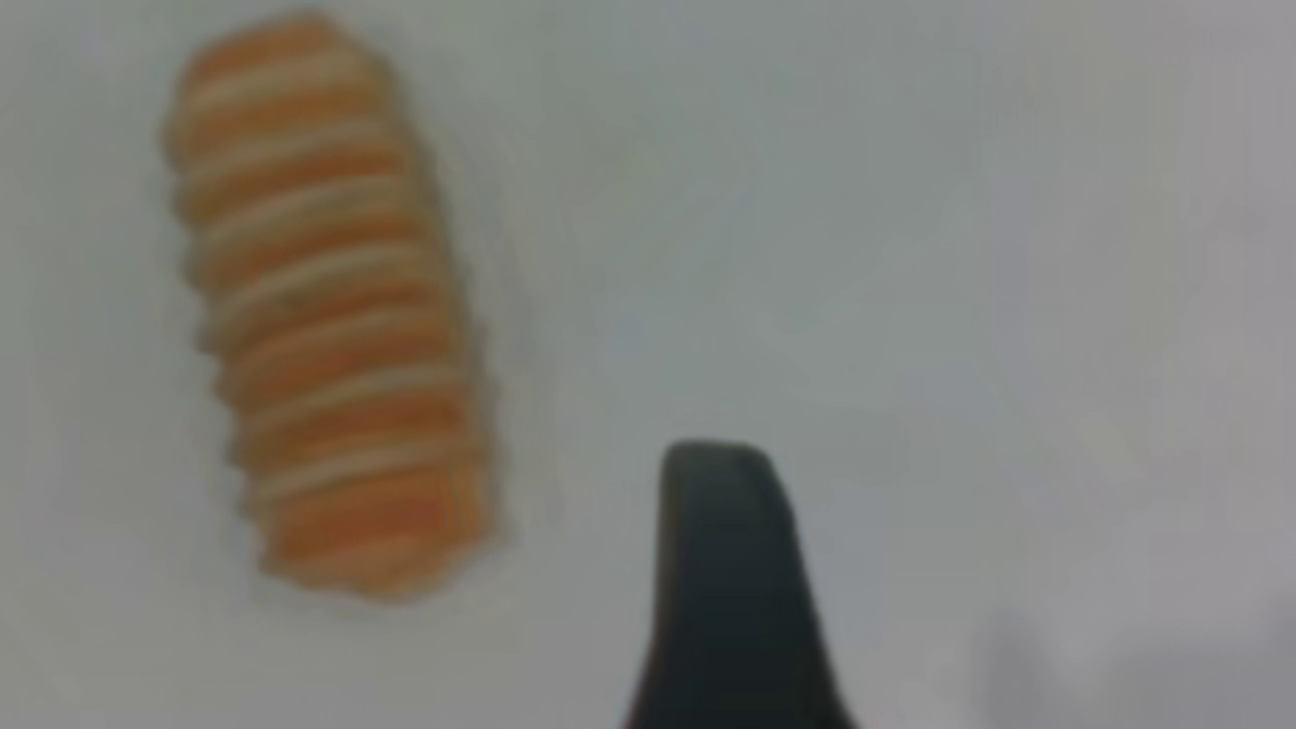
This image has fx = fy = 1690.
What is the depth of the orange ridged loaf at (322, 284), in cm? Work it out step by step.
True span ≈ 14.5 cm
Edge pixels: (252, 28), (407, 592)
Span in pixels = √((407 - 252)² + (592 - 28)²) = 585 px
Distance from the camera = focal length · true span / span in pixels = 1690 · 14.5 / 585 = 41.9 cm
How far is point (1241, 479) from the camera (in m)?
0.36
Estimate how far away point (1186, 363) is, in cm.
36.9
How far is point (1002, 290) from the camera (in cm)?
38.5
